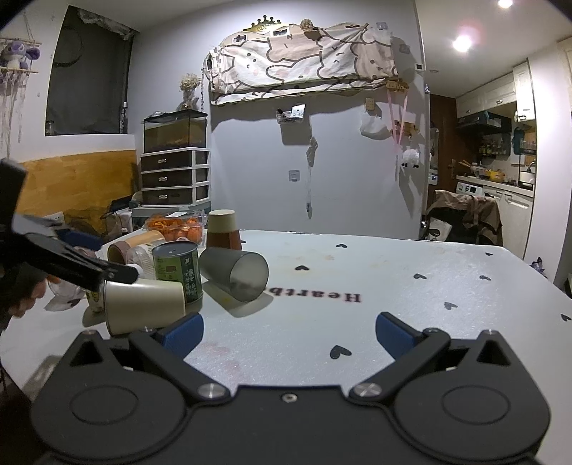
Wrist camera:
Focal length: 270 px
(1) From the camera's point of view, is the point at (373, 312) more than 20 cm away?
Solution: Yep
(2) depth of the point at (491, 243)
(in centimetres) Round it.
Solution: About 112 cm
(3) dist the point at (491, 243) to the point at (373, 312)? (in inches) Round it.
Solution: About 48 in
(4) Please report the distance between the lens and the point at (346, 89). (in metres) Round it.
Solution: About 1.09 m
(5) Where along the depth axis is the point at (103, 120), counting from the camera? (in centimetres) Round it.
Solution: About 117 cm
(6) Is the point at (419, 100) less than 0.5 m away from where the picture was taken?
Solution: Nope
